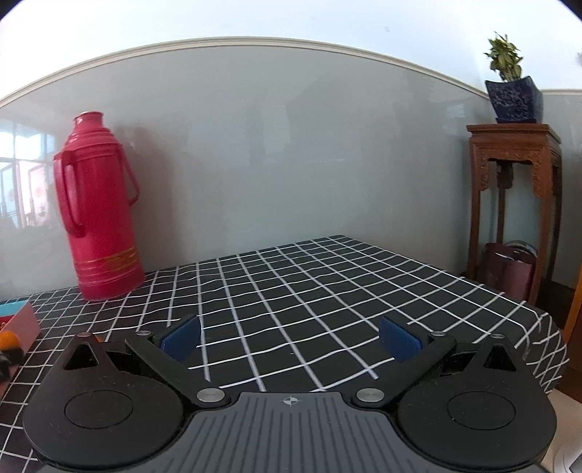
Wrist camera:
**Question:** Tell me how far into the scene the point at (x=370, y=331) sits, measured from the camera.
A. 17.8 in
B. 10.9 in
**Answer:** B. 10.9 in

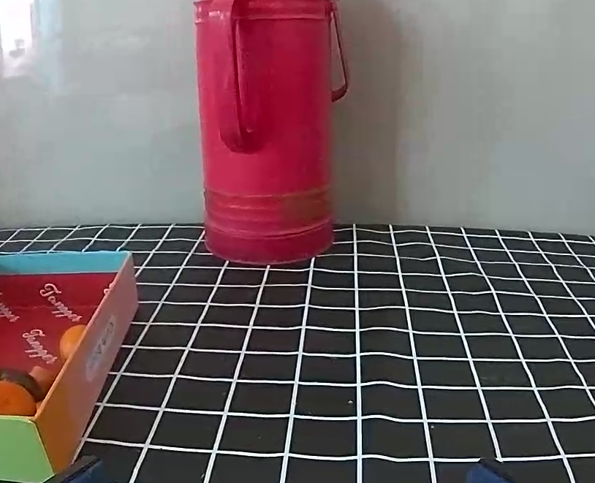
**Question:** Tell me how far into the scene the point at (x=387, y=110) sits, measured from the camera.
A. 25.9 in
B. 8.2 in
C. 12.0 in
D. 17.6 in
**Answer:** A. 25.9 in

